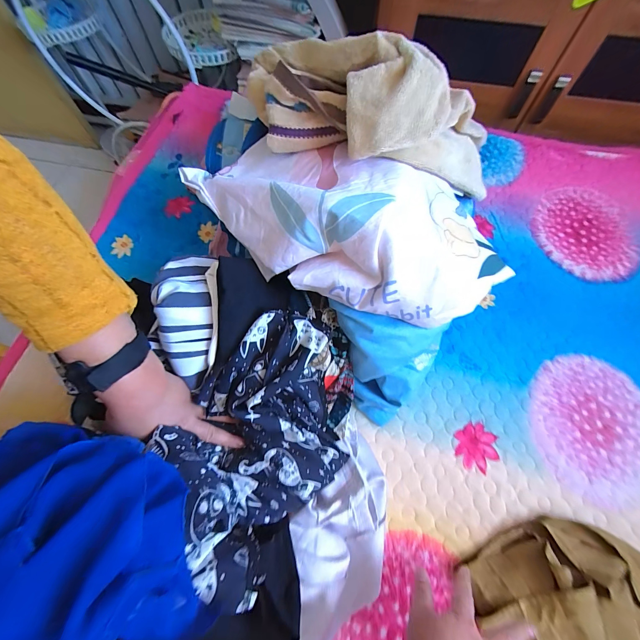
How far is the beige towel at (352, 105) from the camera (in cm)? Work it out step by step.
Edge pixels: (248, 76), (486, 132)
Actual size ≈ 31.7 cm
Apparent size = √((486 - 248)² + (132 - 76)²) = 244 px
Focal length ≈ 290 px
Distance = focal length · actual size / apparent size = 290 · 31.7 / 244 = 37.7 cm
